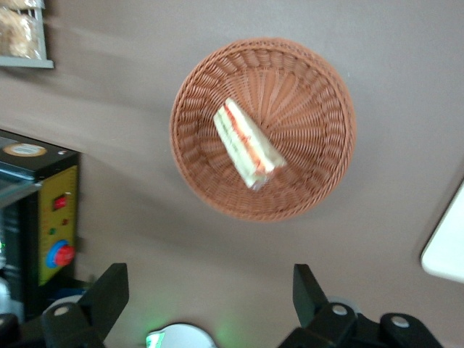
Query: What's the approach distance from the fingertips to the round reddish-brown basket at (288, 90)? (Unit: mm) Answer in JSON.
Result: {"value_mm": 317}
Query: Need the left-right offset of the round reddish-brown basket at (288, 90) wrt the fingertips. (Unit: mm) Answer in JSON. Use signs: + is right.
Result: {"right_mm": 103}
